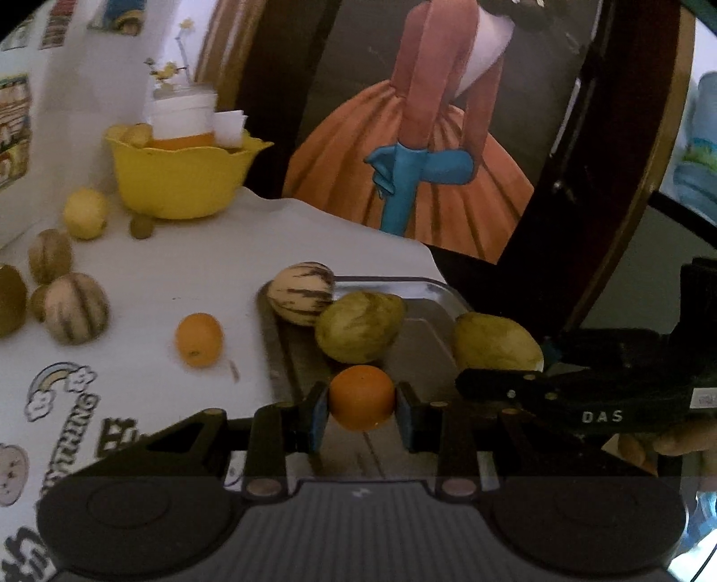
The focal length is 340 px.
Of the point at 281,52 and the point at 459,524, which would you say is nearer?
the point at 459,524

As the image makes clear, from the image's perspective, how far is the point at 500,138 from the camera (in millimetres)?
665

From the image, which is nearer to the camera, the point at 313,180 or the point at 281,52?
the point at 281,52

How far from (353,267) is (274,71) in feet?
1.645

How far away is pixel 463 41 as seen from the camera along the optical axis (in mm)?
522

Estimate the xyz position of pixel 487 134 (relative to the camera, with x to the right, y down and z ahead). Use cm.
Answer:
(29.6, -41.6, 65.9)

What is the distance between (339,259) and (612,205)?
694 millimetres

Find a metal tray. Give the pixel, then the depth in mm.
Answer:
(430, 291), 348 mm

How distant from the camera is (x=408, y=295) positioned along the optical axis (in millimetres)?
340

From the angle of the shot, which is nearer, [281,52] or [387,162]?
[281,52]

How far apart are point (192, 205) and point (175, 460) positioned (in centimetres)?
34.0

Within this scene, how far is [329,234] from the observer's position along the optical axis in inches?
17.48

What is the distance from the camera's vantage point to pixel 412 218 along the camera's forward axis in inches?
30.55

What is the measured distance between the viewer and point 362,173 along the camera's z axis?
70.2 centimetres

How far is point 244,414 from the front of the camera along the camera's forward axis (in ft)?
0.605

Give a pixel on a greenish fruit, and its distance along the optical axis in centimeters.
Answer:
(359, 327), 21.9 centimeters

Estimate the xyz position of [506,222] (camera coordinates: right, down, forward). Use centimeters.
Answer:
(38.6, -23.6, 80.2)

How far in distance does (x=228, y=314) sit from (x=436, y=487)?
0.232 meters

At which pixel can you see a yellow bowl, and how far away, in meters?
(179, 179), 0.291 meters

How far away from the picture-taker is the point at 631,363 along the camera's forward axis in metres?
0.145

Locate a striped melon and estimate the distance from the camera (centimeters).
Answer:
(301, 291), 24.2 centimeters
